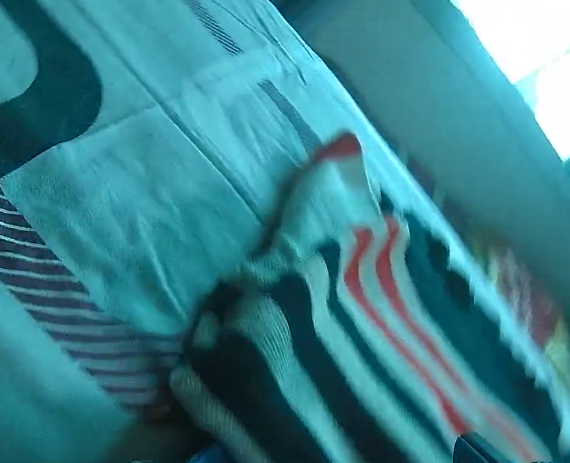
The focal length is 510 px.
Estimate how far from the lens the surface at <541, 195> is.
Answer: 1.8 m.
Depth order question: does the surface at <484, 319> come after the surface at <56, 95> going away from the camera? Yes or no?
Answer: Yes.
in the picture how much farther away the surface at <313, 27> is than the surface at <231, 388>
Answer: 1.5 m.
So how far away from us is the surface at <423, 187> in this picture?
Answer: 1.8 m.
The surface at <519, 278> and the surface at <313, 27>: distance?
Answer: 1.1 m.
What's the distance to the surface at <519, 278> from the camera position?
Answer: 1.5 m.
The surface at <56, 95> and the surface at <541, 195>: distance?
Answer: 2.0 m.
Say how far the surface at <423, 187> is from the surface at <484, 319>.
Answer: 1.5 m.
